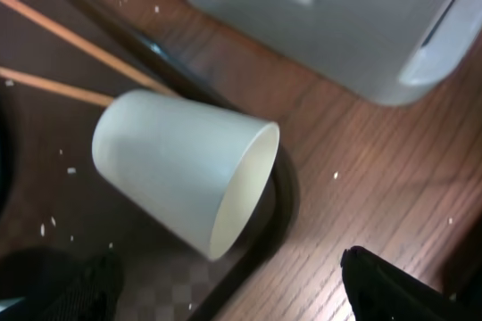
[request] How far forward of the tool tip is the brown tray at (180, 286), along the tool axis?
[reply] 6.1 centimeters.
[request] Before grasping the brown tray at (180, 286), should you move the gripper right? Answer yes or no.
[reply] No.
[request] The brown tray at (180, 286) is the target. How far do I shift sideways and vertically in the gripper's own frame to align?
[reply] 3.1 centimeters to the left, 8.3 centimeters down.
